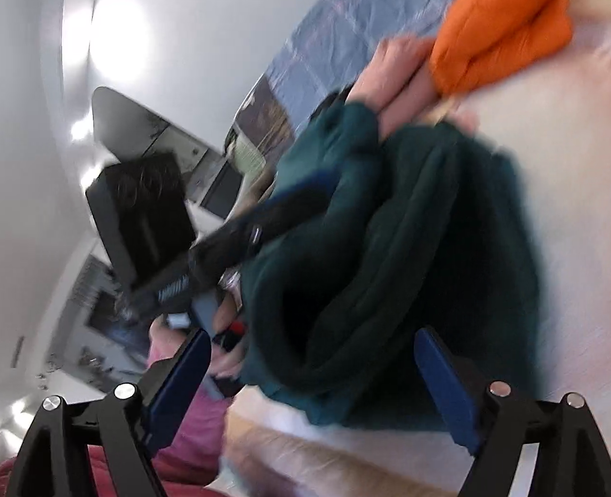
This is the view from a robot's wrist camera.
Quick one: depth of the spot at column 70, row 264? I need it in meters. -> The camera is 3.491 meters from the spot at column 70, row 264.
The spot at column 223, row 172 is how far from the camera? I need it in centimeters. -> The spot at column 223, row 172 sits about 353.8 centimeters away.
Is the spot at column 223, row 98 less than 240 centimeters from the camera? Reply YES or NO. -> YES
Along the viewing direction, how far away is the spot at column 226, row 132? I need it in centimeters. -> Close to 194.5 centimeters.
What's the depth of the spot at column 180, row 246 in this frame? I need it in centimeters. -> That's 18.0 centimeters.
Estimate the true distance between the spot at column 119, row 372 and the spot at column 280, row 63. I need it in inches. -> Roughly 187.9 inches.
